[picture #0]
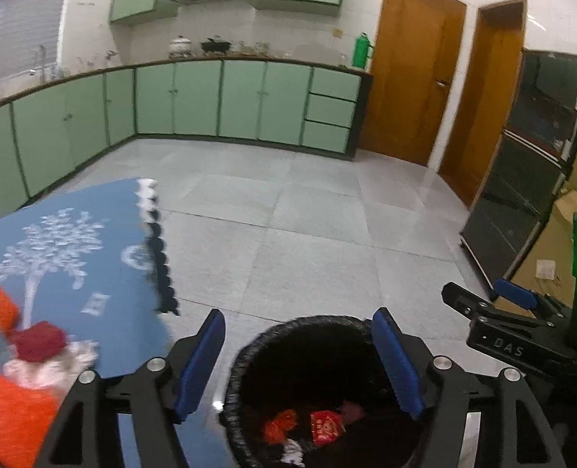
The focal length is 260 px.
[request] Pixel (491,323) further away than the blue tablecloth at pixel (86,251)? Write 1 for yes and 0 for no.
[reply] 0
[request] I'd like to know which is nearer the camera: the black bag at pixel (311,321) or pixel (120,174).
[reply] black bag at pixel (311,321)
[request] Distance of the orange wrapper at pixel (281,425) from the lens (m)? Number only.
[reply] 0.450
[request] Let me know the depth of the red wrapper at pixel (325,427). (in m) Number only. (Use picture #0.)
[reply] 0.461
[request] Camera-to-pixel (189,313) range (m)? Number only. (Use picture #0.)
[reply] 0.756
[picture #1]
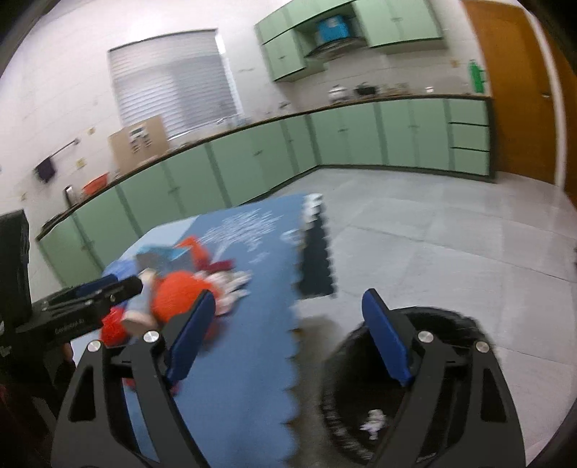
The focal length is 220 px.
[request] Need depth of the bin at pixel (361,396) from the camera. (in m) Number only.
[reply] 0.414
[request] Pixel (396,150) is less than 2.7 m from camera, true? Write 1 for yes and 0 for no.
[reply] 1
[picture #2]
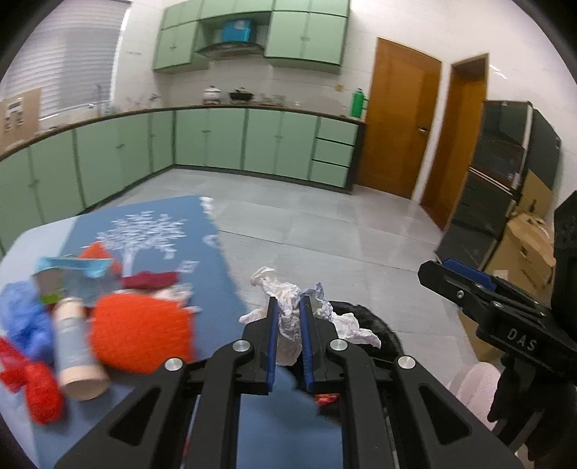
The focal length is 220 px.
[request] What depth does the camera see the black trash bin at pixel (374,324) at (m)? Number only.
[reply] 0.497
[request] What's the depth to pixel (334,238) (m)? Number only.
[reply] 1.406
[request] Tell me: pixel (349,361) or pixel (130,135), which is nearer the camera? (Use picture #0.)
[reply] pixel (349,361)
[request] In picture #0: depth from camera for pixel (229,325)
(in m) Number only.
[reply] 0.745
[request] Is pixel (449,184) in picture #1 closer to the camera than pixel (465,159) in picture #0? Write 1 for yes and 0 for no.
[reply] 1
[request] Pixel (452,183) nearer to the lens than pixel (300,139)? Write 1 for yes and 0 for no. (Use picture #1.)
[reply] 1
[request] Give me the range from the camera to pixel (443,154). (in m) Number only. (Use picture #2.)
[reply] 2.032
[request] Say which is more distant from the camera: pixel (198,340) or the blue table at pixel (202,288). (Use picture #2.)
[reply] blue table at pixel (202,288)
